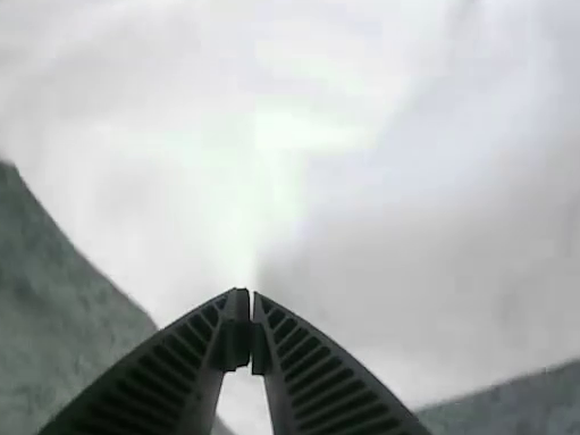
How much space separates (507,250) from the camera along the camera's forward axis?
0.16 meters

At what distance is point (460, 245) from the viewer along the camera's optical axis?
0.16m

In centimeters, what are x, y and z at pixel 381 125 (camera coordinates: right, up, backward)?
(2.6, 2.6, -14.3)

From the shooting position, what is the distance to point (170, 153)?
15.2 centimetres

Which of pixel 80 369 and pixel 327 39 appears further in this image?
pixel 80 369

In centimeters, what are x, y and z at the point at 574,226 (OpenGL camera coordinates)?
(8.6, -0.3, -15.6)

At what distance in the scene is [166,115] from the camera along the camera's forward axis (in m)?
0.15

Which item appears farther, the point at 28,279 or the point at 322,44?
the point at 28,279

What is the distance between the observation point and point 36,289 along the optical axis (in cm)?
17.8

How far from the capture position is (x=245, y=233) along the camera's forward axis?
0.16m

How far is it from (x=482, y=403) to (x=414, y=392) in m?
0.03

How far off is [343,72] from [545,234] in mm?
80

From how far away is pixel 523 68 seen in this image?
0.14m

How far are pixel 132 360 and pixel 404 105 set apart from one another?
0.310ft

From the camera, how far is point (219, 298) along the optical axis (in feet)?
0.41

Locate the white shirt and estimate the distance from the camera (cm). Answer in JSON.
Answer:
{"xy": [388, 153], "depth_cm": 14.7}

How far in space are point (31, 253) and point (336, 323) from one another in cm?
10.6

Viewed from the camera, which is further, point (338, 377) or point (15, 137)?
point (15, 137)
